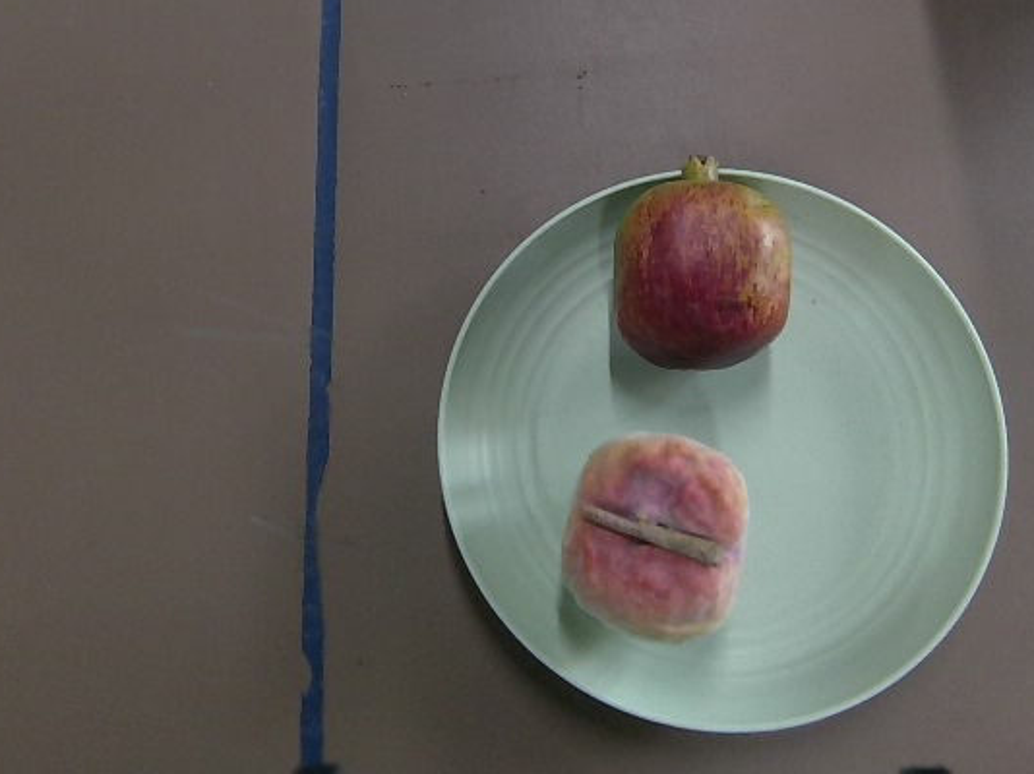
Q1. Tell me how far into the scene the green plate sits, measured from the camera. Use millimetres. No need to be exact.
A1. 381

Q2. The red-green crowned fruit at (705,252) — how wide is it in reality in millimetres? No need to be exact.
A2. 66

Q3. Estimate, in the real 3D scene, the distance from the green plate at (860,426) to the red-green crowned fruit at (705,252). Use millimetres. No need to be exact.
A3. 114

